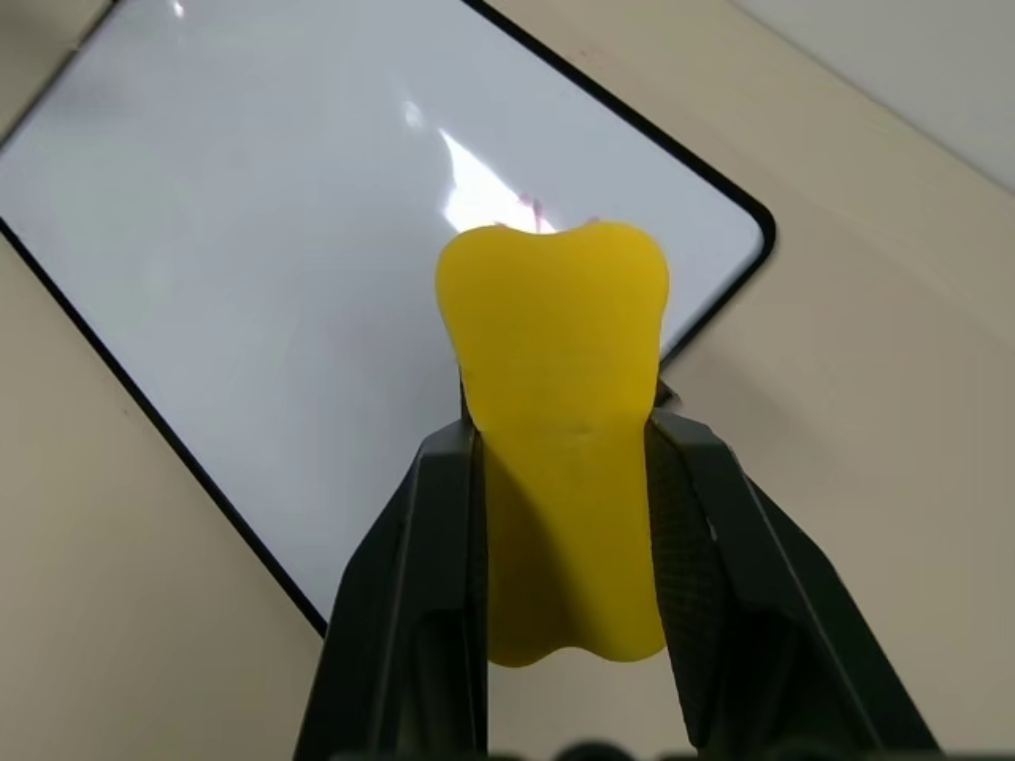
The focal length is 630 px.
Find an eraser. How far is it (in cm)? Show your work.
Location: (555, 474)
Edge pixels: (551, 233), (563, 647)
Size in pixels = √((563 - 551)² + (647 - 233)²) = 414 px
True size ≈ 6.2 cm
Distance = focal length × true size / size in pixels = 630 × 6.2 / 414 = 9.4 cm
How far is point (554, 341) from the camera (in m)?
0.094
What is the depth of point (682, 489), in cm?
7.7
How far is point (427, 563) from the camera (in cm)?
6.5
